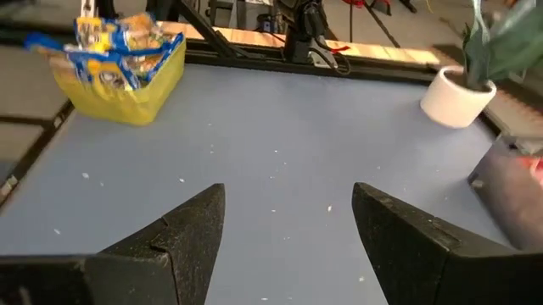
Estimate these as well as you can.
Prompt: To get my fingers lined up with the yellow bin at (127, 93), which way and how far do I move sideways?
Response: Close to 19.2cm left.

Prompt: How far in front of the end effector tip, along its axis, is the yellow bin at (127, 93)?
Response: Approximately 25.8cm.

